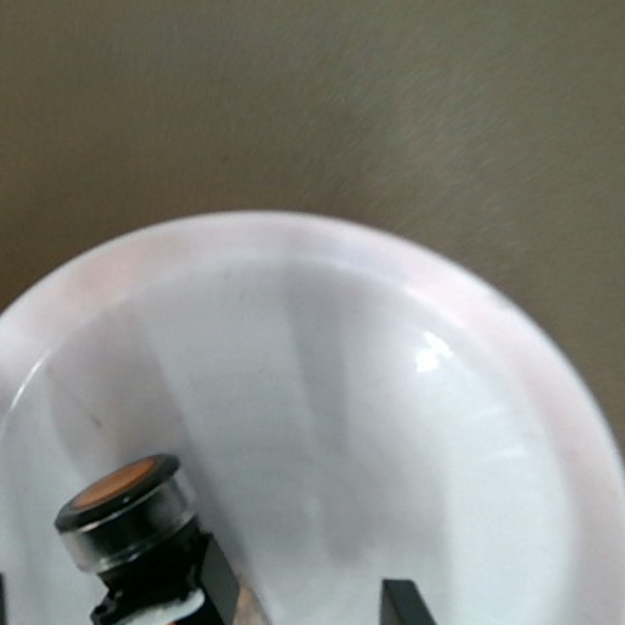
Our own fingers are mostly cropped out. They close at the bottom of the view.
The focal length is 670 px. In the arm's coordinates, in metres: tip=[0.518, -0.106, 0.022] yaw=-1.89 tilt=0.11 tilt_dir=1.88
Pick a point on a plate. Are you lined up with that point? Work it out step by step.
Plate: at (372, 421)
Going straight down, the gripper lands at: (199, 597)
Error right in the image ≈ 0.043 m
Error up in the image ≈ 0.039 m
Image right, in the arm's axes = (cos(yaw), sin(yaw)) = (cos(-1.89), sin(-1.89)) = (-0.314, -0.949)
Image up, in the arm's axes = (-sin(yaw), cos(yaw)) = (0.949, -0.314)
Move = error right × image right + error up × image up = 0.043 × (-0.314, -0.949) + 0.039 × (0.949, -0.314) = (0.024, -0.053) m
New position = tip + move = (0.518, -0.106) + (0.024, -0.053) = (0.542, -0.159) m
Length of the move = √(0.024² + (-0.053)²) = 0.058 m
Lined up (within 0.02 m)? 0.058 ≥ 0.02, so no
